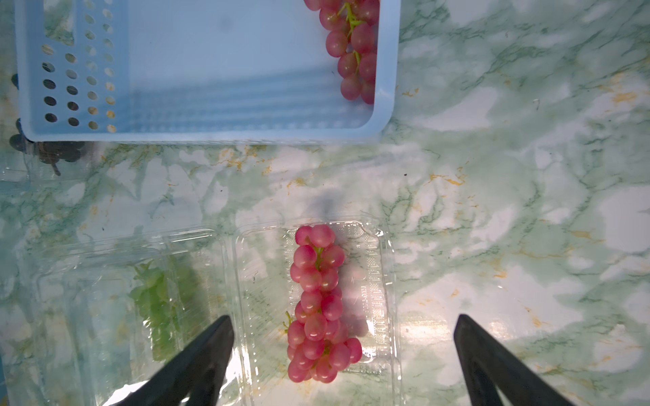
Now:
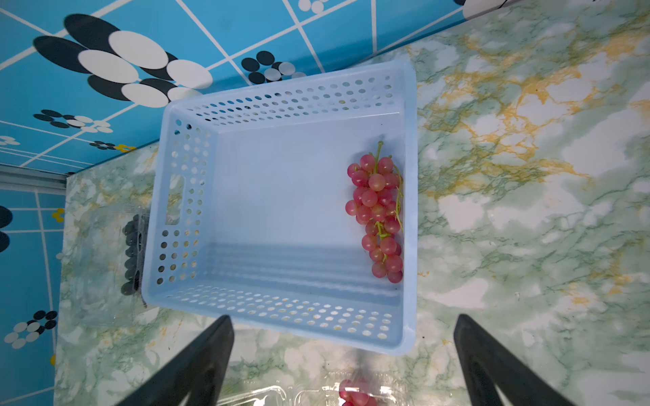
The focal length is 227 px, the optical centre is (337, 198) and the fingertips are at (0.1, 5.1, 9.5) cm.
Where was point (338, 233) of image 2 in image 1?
[298, 50]
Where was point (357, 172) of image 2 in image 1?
out of view
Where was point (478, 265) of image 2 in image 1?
[486, 69]
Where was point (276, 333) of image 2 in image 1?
[224, 193]
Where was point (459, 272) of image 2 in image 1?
[459, 84]
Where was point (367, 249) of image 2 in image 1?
[334, 56]
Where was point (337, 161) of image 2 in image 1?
out of view
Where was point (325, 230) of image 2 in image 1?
[280, 48]
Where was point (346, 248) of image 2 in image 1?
[308, 70]
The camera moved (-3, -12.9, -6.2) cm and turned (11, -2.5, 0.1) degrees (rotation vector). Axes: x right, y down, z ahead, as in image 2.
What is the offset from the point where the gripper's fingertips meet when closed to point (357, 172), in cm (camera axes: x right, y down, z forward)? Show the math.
Same point in image 1: out of view, so can't triangulate
Estimated depth ~ 27.2 cm
Right of the camera ~ 2.5 cm
Down from the camera ~ -3.0 cm
From the fingertips = (right, down, depth) - fingertips = (2.5, -3.0, 27.2) - (0.1, 5.1, 9.5) = (2.4, -8.1, 17.7) cm
Between the fingers? no
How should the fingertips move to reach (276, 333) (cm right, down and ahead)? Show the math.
Same point in image 1: (224, 193)
Lens distortion: small, but non-square pixels can throw off triangulation
Estimated depth ~ 31.0 cm
Right of the camera ~ -8.3 cm
Down from the camera ~ 17.2 cm
From the fingertips = (right, down, depth) - fingertips = (-8.3, 17.2, 31.0) - (0.1, 5.1, 9.5) = (-8.4, 12.1, 21.5) cm
Between the fingers? no
